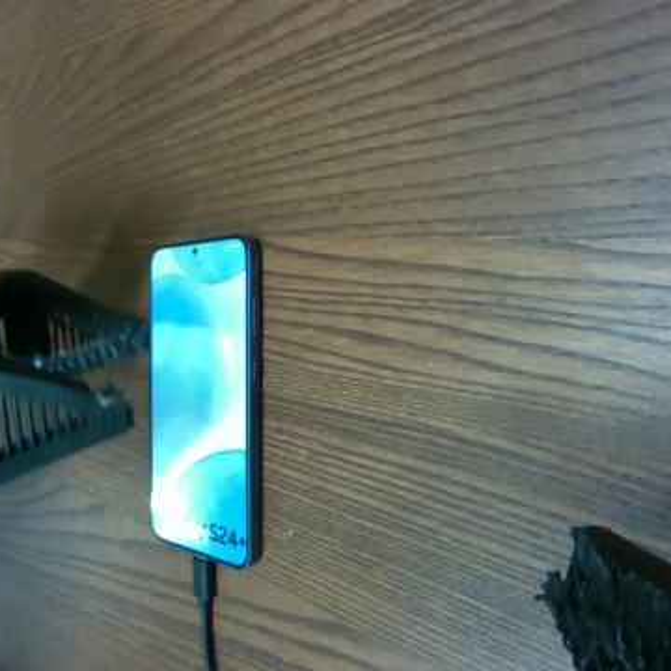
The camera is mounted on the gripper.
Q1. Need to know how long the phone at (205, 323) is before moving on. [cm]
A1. 15.6

